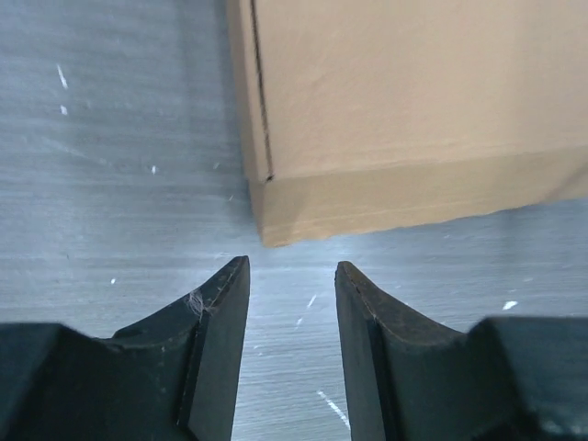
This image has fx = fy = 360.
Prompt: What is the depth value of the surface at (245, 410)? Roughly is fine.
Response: 0.26 m.

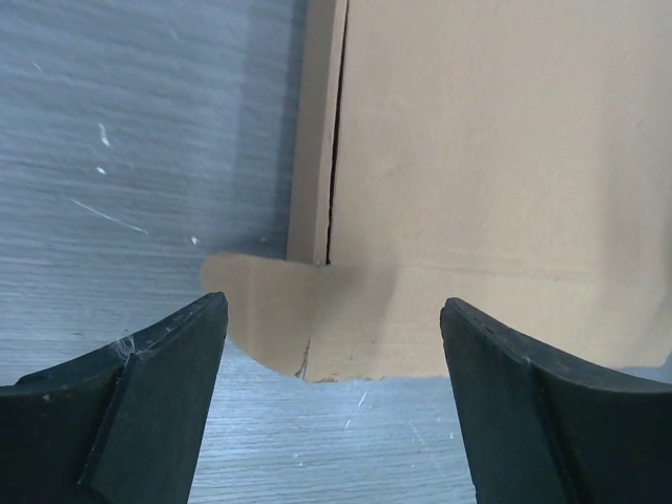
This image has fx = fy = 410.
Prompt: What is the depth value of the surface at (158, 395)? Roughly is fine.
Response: 0.09 m.

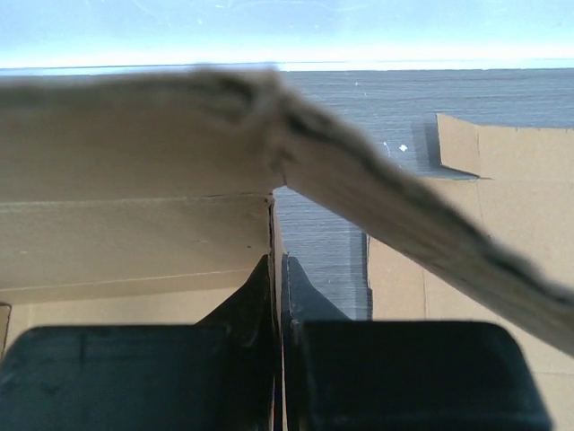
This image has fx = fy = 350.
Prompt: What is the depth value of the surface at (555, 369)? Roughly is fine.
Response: 0.29 m.

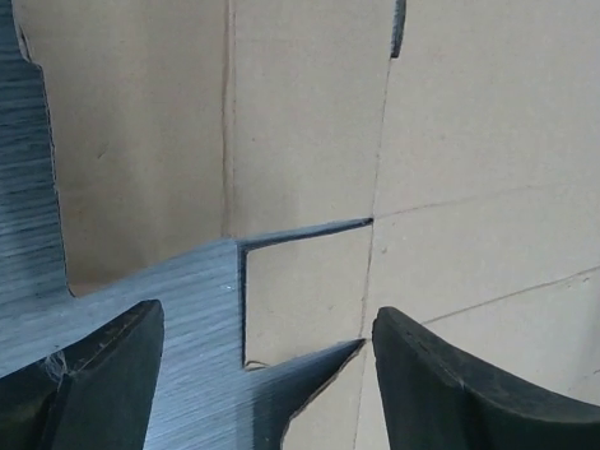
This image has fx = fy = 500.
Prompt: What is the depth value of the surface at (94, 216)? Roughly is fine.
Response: 0.15 m.

